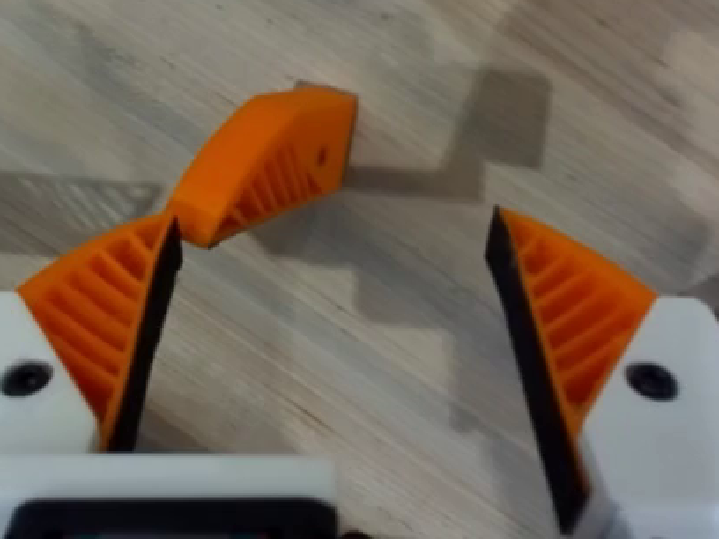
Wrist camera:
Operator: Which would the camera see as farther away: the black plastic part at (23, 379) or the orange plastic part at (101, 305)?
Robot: It would be the orange plastic part.
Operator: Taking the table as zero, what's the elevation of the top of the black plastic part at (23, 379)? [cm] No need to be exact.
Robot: Its top is 19 centimetres up.
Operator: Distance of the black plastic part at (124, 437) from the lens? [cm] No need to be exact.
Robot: Maybe 10 centimetres.
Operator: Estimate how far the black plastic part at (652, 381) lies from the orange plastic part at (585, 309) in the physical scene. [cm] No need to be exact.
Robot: I'd say 2 centimetres.
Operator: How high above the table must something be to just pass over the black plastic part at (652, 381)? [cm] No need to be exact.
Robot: Its top is 17 centimetres up.
